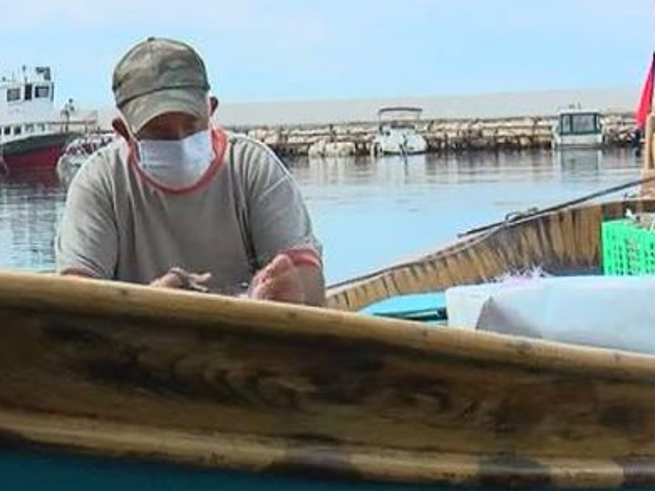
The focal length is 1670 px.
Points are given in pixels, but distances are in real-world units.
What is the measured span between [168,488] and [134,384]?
0.25 m

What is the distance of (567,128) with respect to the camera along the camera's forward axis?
255 feet

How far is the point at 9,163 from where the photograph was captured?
57.0m

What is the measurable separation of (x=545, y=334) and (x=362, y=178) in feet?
181

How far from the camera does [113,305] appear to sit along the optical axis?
309 cm

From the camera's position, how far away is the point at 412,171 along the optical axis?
64227 mm

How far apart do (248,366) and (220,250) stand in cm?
164

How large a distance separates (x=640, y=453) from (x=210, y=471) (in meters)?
1.25

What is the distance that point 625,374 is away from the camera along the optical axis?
12.8 feet

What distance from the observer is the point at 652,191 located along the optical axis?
10.8 m

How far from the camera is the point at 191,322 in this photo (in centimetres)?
316

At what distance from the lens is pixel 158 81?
4641mm

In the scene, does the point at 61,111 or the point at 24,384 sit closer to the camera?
the point at 24,384

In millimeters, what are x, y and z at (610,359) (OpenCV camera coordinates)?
(606, 248, 3824)

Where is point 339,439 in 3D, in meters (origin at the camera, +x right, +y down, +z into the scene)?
(0.02, 0.40, 3.49)

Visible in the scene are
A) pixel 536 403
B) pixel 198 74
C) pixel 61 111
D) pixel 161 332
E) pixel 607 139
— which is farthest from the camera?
pixel 607 139

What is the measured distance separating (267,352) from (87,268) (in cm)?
157

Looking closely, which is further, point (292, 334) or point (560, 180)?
point (560, 180)

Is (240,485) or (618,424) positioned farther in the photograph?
(618,424)

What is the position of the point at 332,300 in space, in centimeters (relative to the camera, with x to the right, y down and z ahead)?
(2, 26, 814)

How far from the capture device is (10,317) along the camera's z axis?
3.07 meters

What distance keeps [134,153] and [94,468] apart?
1.73 meters

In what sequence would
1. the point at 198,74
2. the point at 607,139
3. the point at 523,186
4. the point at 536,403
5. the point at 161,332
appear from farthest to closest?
the point at 607,139 > the point at 523,186 > the point at 198,74 > the point at 536,403 > the point at 161,332
